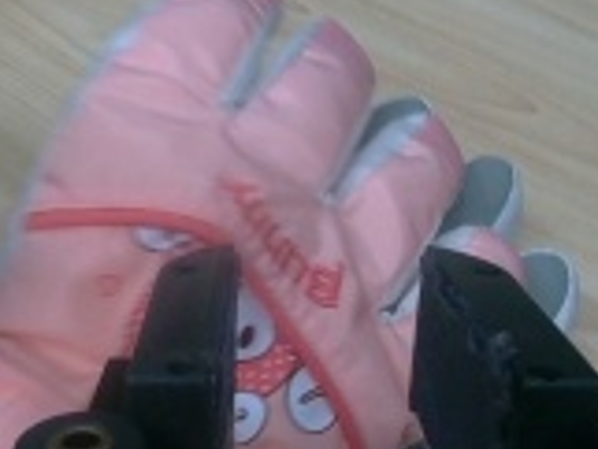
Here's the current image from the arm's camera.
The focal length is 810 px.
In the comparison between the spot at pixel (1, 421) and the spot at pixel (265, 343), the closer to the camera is the spot at pixel (1, 421).
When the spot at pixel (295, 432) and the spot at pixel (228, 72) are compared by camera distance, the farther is the spot at pixel (228, 72).
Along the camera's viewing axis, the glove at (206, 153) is 0.159 m out.
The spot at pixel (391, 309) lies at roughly 0.172 m from the camera.
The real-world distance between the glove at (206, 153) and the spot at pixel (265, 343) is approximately 0.039 m.
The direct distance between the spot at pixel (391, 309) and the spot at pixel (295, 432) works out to 0.037 m.
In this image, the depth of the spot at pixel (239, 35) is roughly 0.184 m.
